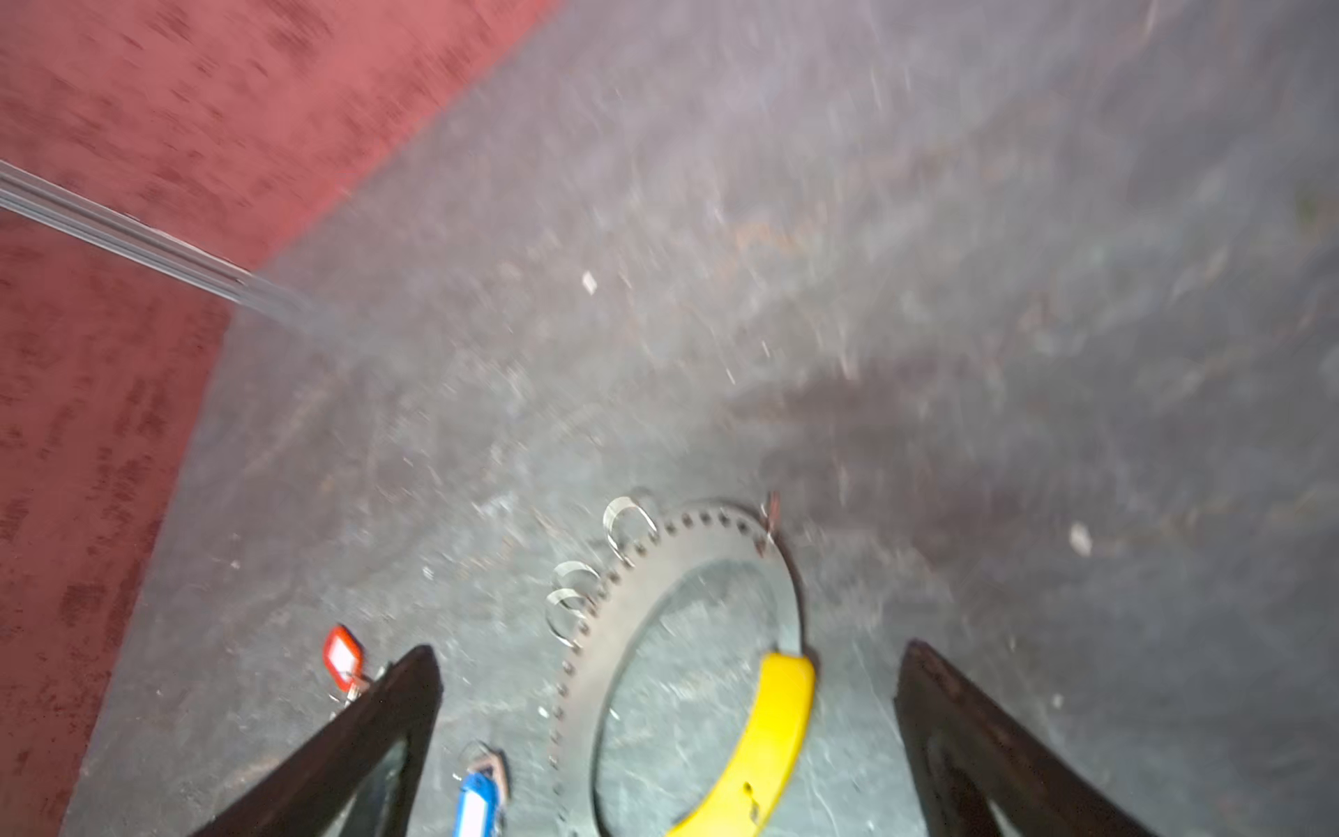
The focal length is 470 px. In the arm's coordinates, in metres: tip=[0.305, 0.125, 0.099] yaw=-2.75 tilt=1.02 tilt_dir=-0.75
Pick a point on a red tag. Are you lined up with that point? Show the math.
Red tag: at (341, 655)
Where the gripper would land, going straight down: (790, 655)
Offset right in the picture ~ -0.287 m
Offset up in the picture ~ -0.005 m
Picture right, in the arm's axes = (cos(yaw), sin(yaw)) = (cos(-2.75), sin(-2.75)) = (-0.924, -0.382)
Picture up, in the arm's axes = (-sin(yaw), cos(yaw)) = (0.382, -0.924)
Move = offset right * picture right + offset up * picture up = -0.287 * (-0.924, -0.382) + (-0.005) * (0.382, -0.924) = (0.263, 0.114) m
Target = tip + move = (0.305, 0.125) + (0.263, 0.114) = (0.568, 0.239) m
Distance to move = sqrt(0.263**2 + 0.114**2) = 0.287 m
Lined up (within 0.02 m)? 0.287 >= 0.02, so no
